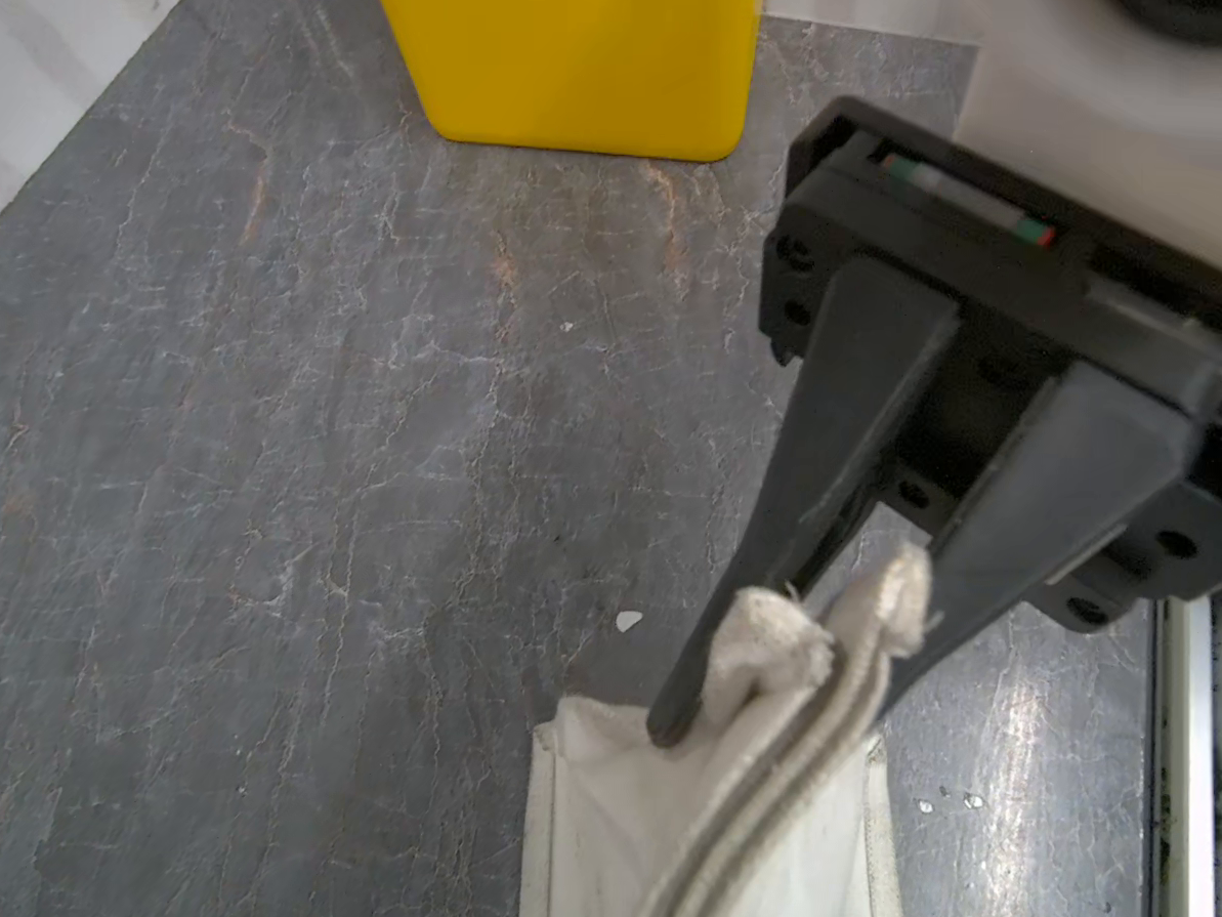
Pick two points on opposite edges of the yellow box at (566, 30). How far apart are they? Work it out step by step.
Physical size ~ 18.8 cm
Edges: (393, 30), (756, 30)
Size in pixels = 756 - 393 = 363 px
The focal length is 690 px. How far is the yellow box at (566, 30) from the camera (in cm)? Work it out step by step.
Distance from the camera = focal length * physical size / size in pixels = 690 * 18.8 / 363 = 35.7 cm
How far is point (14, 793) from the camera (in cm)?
29.6
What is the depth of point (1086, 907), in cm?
26.4
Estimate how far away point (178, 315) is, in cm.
38.1
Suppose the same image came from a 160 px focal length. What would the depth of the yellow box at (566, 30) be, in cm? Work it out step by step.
Distance from the camera = focal length * physical size / size in pixels = 160 * 18.8 / 363 = 8.3 cm
